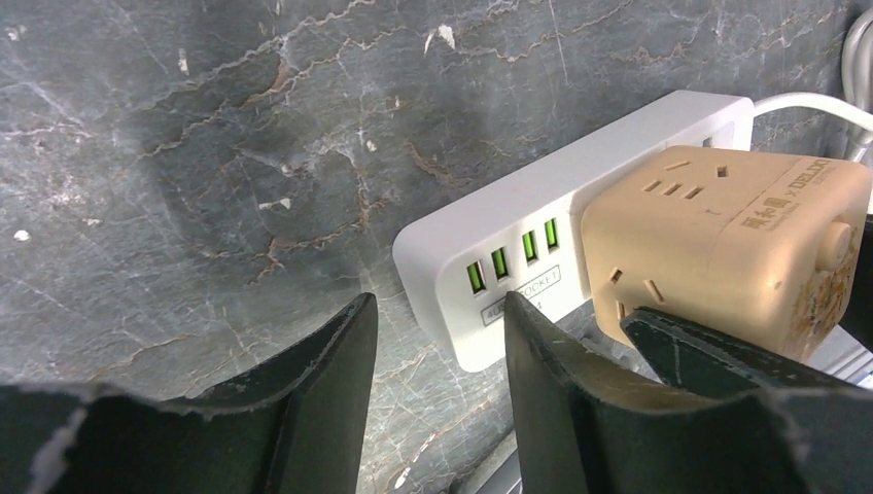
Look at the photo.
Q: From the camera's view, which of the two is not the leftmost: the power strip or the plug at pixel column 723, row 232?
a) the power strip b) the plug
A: b
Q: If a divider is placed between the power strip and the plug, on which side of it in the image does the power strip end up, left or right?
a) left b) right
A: a
